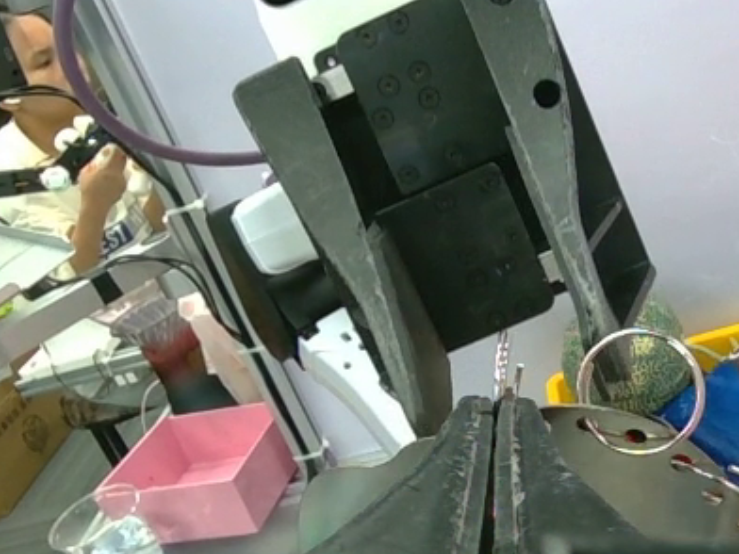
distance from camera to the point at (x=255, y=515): 33.4 in
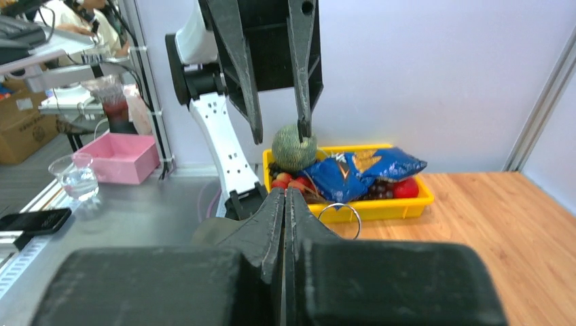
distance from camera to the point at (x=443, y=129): 31.9 in
